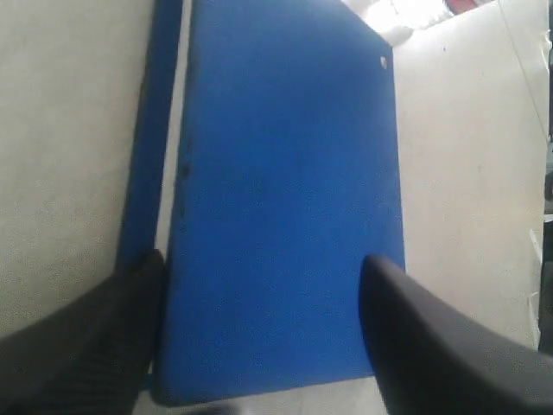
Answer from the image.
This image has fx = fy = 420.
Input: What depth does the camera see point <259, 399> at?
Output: It's about 17 cm away.
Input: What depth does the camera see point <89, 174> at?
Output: It's about 13 cm away.
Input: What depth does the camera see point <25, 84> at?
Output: It's about 12 cm away.
